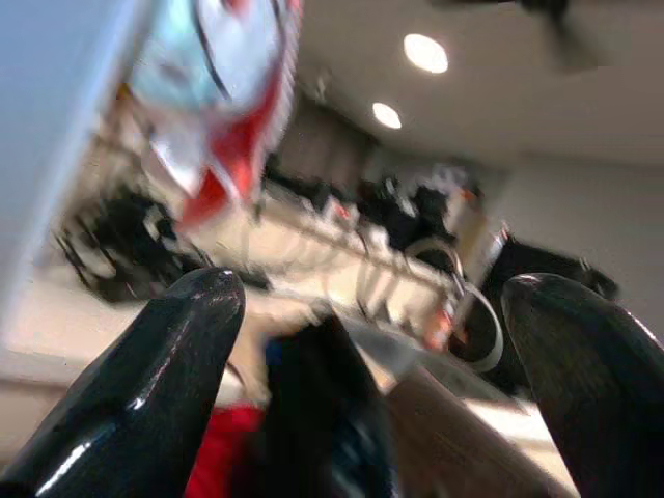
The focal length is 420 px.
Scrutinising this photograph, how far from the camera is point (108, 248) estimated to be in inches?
28.97

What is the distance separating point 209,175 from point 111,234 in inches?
17.76

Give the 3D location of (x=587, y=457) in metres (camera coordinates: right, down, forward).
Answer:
(0.044, 0.035, 0.072)

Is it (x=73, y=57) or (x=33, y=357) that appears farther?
(x=33, y=357)

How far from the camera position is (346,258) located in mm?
1153

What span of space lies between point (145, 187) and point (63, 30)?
2.443 feet

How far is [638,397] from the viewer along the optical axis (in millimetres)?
61

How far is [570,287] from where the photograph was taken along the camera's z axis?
0.084 m

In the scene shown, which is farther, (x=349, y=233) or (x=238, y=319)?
(x=349, y=233)

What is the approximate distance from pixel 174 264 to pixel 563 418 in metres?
0.772

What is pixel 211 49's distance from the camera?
0.867 feet

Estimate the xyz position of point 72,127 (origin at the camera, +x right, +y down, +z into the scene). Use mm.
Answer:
(-134, -66, 207)

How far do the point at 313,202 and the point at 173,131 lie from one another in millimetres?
765

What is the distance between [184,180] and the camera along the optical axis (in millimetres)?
325

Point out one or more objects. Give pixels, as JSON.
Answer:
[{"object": "black cloth", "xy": [321, 415]}]

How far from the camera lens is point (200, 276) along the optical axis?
0.085 m

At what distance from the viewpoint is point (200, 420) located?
0.249ft

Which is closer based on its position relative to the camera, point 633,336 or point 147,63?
point 633,336
